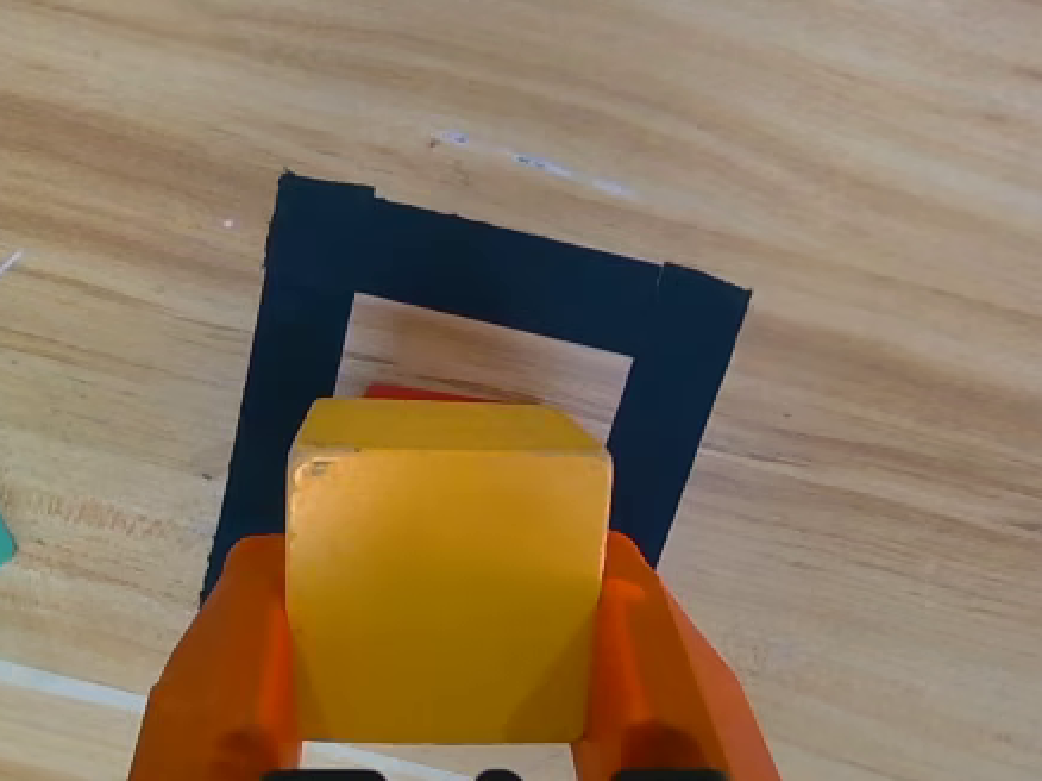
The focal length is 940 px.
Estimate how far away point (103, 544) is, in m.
0.22
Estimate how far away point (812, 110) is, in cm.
18.6
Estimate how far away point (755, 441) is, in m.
0.21
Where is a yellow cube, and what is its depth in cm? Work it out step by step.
Location: (448, 525)
Edges: (289, 568), (600, 575)
Apparent span = sqrt((600 - 289)^2 + (575 - 568)^2) = 311 px
True span ≈ 4.1 cm
Distance = focal length * true span / apparent span = 940 * 4.1 / 311 = 12.4 cm
